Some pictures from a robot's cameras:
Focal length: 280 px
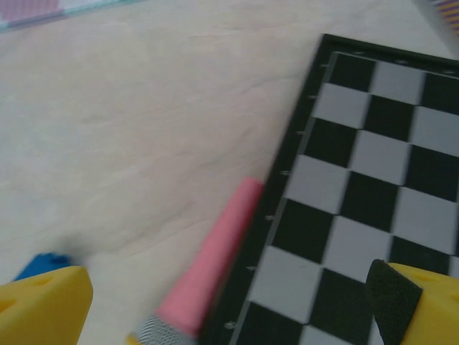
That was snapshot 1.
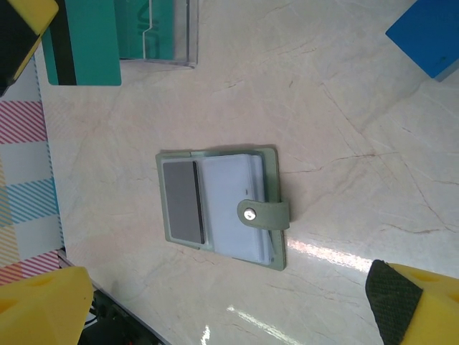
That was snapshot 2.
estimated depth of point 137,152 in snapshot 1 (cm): 29.6
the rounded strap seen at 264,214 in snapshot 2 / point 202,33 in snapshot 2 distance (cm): 17.2
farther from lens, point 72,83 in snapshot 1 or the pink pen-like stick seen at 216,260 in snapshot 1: point 72,83 in snapshot 1
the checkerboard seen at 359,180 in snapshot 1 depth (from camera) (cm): 22.0
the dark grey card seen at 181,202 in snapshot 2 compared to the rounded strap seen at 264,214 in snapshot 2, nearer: rounded strap
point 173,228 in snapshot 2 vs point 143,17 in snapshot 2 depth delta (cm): 6.8
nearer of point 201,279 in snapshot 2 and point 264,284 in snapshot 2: point 264,284 in snapshot 2
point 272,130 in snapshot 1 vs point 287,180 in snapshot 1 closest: point 287,180 in snapshot 1
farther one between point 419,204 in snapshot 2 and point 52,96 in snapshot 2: point 52,96 in snapshot 2
